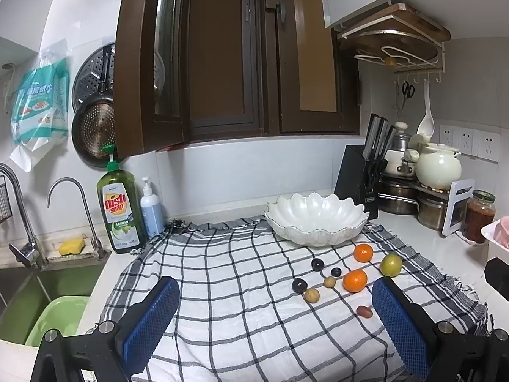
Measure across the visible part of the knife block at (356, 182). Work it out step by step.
Actual size ≈ 18.6 cm
Opposite edges: (356, 144), (356, 204)
Apparent size = 204 - 144 = 60 px
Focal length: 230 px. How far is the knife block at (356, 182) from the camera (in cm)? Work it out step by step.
Distance from the camera = focal length · actual size / apparent size = 230 · 18.6 / 60 = 71.3 cm
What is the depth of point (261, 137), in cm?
74.8
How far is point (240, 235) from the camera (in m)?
0.648
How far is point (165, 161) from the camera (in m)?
0.625
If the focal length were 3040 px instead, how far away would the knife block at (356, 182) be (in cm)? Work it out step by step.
Distance from the camera = focal length · actual size / apparent size = 3040 · 18.6 / 60 = 942.4 cm
